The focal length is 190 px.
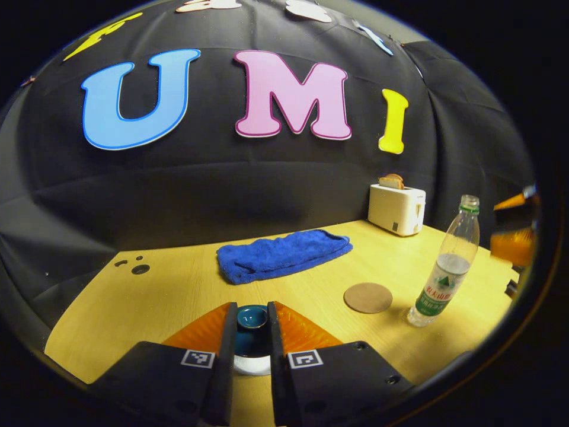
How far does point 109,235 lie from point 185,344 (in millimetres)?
553

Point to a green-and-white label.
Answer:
(438, 290)

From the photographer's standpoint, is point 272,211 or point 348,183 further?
point 348,183

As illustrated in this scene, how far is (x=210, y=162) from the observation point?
0.41 metres

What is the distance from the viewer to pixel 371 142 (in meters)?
0.56

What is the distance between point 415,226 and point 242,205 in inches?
22.47

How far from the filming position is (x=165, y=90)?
0.927ft

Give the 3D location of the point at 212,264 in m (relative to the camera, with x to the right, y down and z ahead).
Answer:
(-0.175, 0.144, 0.437)

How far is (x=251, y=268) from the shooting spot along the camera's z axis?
1.258 feet

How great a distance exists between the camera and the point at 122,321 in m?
0.19

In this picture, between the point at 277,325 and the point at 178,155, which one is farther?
the point at 178,155

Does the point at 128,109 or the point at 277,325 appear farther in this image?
the point at 128,109

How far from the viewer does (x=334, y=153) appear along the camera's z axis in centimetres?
53.1

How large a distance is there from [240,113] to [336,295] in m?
0.48

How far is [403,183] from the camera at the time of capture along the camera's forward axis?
69.4cm

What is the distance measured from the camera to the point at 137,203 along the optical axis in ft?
1.26

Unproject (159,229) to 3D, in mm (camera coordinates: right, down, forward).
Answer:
(-343, 49, 448)

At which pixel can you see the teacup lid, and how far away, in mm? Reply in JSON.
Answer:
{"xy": [252, 317], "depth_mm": 118}

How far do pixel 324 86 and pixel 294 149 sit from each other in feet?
0.81

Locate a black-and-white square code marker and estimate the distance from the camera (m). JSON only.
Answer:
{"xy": [198, 357], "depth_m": 0.054}
